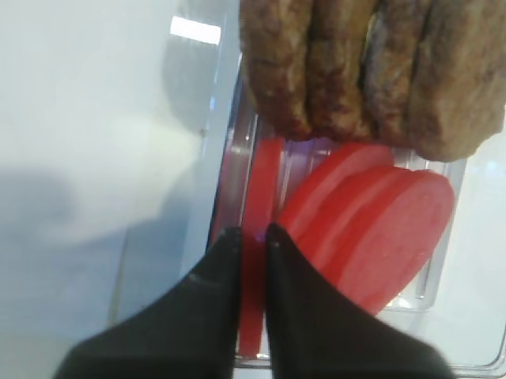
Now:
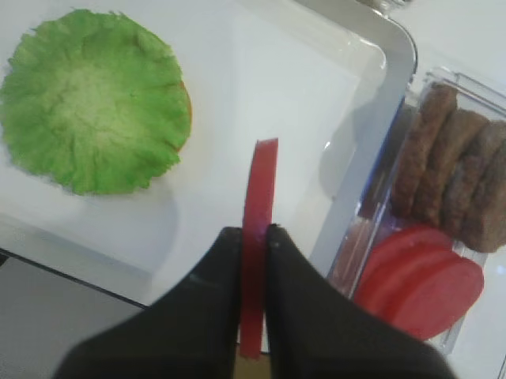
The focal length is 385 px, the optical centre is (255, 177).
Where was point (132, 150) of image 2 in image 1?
out of view
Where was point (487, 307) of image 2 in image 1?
[477, 227]
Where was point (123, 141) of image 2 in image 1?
out of view
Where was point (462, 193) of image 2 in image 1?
[391, 72]
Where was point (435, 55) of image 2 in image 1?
out of view
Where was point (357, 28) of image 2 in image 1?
out of view
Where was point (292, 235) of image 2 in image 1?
[152, 204]
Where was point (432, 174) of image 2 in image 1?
[325, 49]
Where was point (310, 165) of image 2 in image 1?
[148, 85]
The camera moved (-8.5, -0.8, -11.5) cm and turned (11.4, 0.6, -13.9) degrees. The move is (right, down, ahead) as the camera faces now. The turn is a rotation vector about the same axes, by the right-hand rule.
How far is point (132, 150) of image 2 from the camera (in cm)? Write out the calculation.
Match in image 1: out of view, so can't triangulate
Depth ≈ 25.5 cm
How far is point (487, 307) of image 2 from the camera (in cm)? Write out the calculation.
Match in image 1: (477, 227)
Lens distortion: small
With the camera's turn undone = (477, 227) rotated by (-11.4, -0.6, 13.9) degrees = (456, 362)
Disparity in y = 362 - 307 = 55 px
Pixels from centre = 362 - 177 = 185 px
Depth = (focal length · move down - pixels from centre · move ahead) / disparity = (385 · (-0.8) - 185 · (-11.5)) / 55 = (-308 - (-2127.5)) / 55 = 1819.5 / 55 = 33.1 cm
